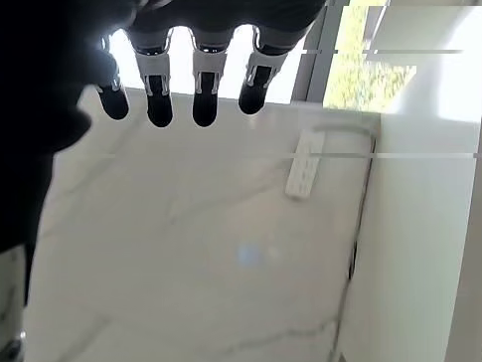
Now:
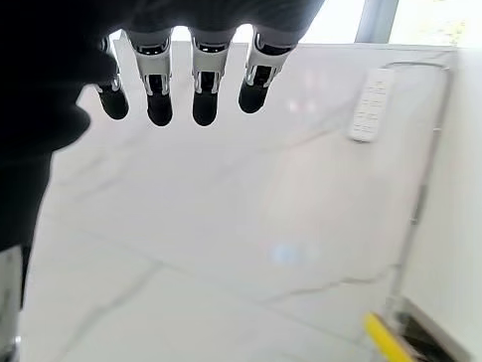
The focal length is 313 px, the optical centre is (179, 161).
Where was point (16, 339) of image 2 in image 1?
on the gripper
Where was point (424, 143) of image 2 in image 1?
[354, 201]
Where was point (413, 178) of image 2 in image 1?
[346, 234]
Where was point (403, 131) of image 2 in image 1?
[336, 190]
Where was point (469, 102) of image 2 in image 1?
[387, 175]
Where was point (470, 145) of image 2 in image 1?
[387, 219]
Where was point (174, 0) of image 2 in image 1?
on the gripper
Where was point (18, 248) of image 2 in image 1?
on the gripper
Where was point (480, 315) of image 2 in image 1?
out of view
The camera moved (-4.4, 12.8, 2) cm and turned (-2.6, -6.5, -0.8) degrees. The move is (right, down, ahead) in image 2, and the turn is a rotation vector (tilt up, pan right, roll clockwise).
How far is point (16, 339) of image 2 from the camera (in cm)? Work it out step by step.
Same point in image 1: it moves with the camera, so can't triangulate
Estimated depth ≈ 7.6 cm
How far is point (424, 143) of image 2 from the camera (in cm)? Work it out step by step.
Same point in image 1: (354, 201)
Lens distortion: small
With the camera's turn undone = (354, 201) rotated by (2.6, 6.5, 0.8) degrees = (402, 192)
Disparity in y = 192 - 143 = 49 px
Pixels from centre = 192 - 161 = 31 px
Depth = (focal length * move down - pixels from centre * move ahead) / disparity = (313 * 12.8 - 31 * 2) / 49 = (4006.4 - 62) / 49 = 3944.4 / 49 = 80.5 cm
